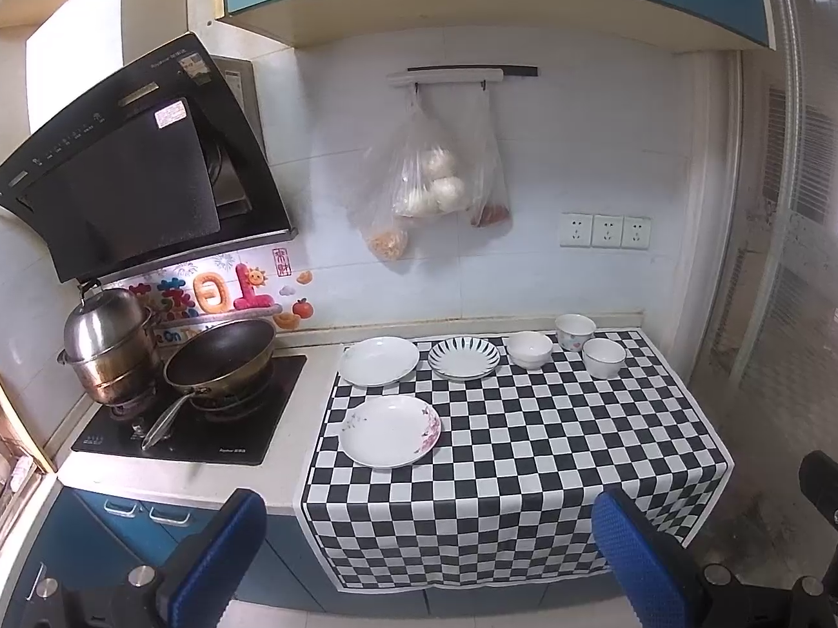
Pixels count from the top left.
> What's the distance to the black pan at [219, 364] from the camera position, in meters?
Somewhere near 0.828m.
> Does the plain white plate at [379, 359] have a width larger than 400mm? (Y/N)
N
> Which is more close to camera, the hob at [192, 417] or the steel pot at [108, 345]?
The steel pot is closest.
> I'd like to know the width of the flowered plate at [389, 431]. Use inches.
Best guess: 7.7in.
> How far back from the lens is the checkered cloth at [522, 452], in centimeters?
I'd estimate 66.9cm.
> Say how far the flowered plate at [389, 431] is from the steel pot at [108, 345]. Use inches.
Looks like 25.7in.
